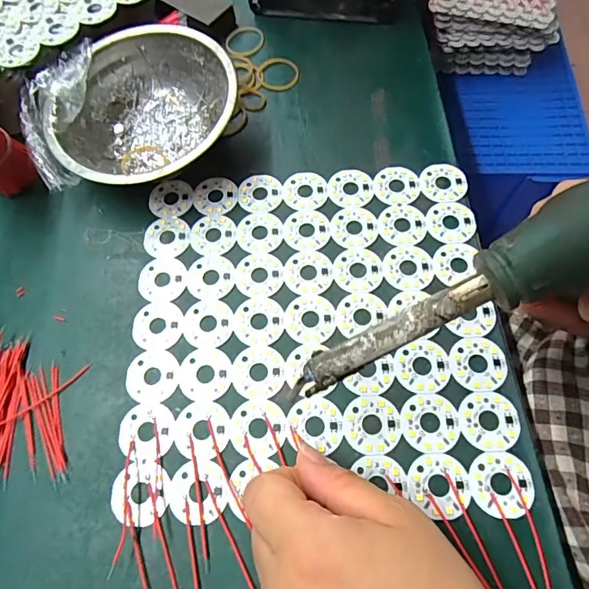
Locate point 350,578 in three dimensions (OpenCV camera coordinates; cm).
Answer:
(1.9, 9.9, 15.1)

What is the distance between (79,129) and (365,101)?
0.21 metres

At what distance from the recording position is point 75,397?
0.25m

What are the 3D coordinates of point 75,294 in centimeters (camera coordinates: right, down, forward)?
(-13.9, 0.0, 27.8)

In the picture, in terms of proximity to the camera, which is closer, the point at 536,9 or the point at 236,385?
the point at 236,385

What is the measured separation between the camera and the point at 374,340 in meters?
0.19

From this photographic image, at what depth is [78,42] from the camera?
0.30 metres

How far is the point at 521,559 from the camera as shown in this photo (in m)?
0.21

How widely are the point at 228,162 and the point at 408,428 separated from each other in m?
0.21

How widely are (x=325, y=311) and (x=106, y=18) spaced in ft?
0.86

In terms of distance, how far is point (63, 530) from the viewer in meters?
0.22

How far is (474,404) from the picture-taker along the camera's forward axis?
23.6cm

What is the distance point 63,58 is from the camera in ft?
0.98

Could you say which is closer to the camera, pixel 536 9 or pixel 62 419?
pixel 62 419

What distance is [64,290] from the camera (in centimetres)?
28.0

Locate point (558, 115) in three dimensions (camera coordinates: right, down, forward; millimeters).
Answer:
(550, -373, 909)

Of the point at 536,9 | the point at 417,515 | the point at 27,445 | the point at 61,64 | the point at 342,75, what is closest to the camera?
the point at 417,515

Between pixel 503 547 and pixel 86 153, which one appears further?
pixel 86 153

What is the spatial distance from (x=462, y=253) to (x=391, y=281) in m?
0.05

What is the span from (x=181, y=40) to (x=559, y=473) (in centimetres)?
37.9

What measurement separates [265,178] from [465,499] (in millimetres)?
228

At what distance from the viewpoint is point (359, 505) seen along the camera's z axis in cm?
18.3

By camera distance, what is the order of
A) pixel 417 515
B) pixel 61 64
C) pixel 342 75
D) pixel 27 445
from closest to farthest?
pixel 417 515 < pixel 27 445 < pixel 61 64 < pixel 342 75
